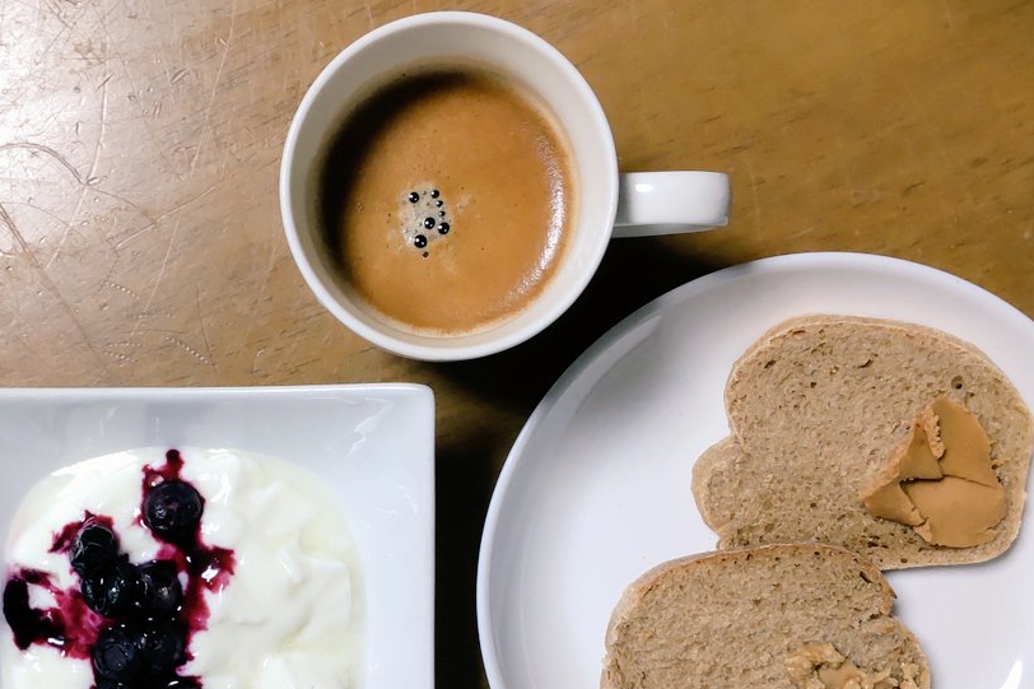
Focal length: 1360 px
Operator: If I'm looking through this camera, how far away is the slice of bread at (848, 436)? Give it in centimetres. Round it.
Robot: About 40cm
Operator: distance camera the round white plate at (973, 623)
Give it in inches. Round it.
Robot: About 16in
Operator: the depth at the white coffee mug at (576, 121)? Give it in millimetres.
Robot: About 361mm
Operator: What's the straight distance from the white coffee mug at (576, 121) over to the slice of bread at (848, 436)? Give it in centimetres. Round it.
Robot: About 12cm
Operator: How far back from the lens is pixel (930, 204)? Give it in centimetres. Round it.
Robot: About 41cm
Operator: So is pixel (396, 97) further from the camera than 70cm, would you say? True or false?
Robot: False
